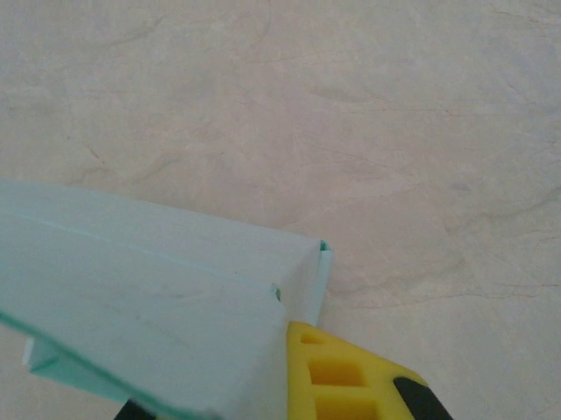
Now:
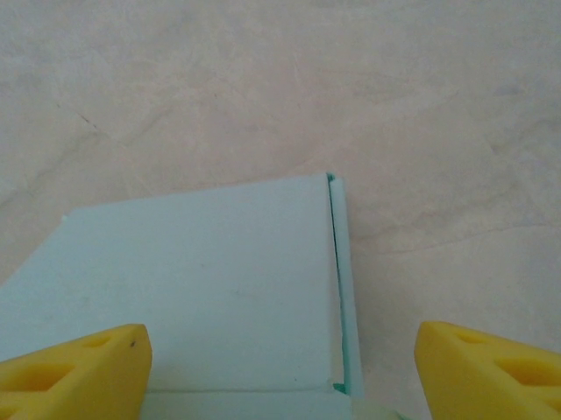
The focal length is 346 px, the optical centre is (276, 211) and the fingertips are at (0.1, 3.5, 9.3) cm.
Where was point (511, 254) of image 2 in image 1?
[456, 317]
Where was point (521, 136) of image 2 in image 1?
[467, 223]
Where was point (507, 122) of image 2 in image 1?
[458, 211]
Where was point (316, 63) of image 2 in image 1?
[312, 140]
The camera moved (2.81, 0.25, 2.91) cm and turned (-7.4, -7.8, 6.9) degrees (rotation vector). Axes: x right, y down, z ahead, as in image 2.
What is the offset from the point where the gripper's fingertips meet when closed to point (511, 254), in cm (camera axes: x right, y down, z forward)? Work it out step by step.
Same point in image 1: (456, 317)
Lens distortion: small, but the shift is too small to rely on once the turn is undone
Depth by eye ≈ 17.7 cm
Right of the camera ≈ 12.2 cm
Down from the camera ≈ 2.2 cm
Offset = (right, down, depth) − fingertips = (12.2, 2.2, 17.7) − (0.1, 3.5, 9.3) = (12.1, -1.3, 8.4) cm
If I closed now, would that point be between the fingertips? no
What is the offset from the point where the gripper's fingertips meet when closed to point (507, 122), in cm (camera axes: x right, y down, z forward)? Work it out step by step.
Same point in image 1: (458, 211)
Lens distortion: small, but the shift is too small to rely on once the turn is undone
Depth by eye ≈ 18.7 cm
Right of the camera ≈ 12.7 cm
Down from the camera ≈ -4.9 cm
Offset = (right, down, depth) − fingertips = (12.7, -4.9, 18.7) − (0.1, 3.5, 9.3) = (12.6, -8.4, 9.4) cm
If I closed now, would that point be between the fingertips? no
